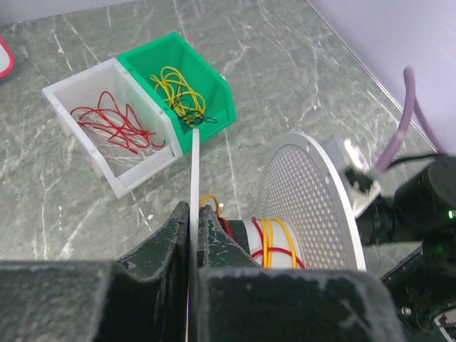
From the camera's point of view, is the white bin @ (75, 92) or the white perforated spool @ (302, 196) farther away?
The white bin
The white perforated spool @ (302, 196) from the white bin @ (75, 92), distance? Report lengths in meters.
0.406 m
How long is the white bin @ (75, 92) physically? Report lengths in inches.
7.3 in
